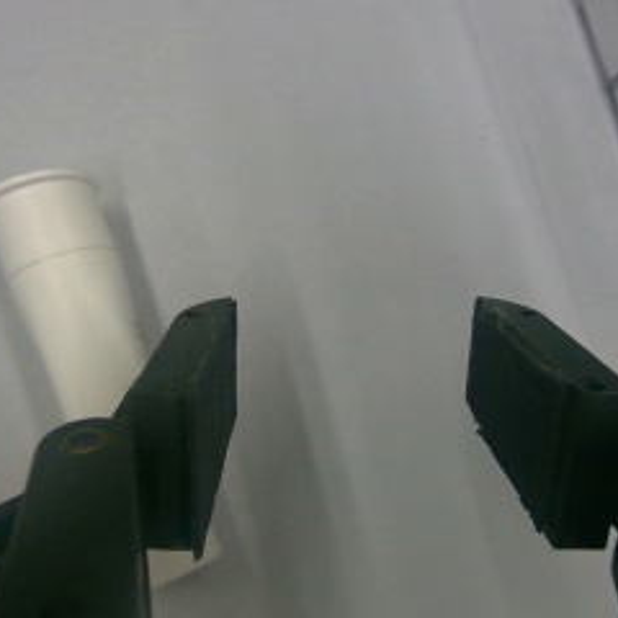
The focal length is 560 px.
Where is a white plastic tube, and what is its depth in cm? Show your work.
Location: (45, 217)
Endpoints: (21, 311), (122, 272)
Span in the image = sqrt((122 - 21)^2 + (311 - 272)^2) = 108 px
Real span ≈ 2.2 cm
Depth = focal length * real span / span in the image = 560 * 2.2 / 108 = 11.4 cm
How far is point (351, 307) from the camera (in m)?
0.15
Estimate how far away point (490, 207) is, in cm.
16.8
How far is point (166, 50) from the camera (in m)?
0.16
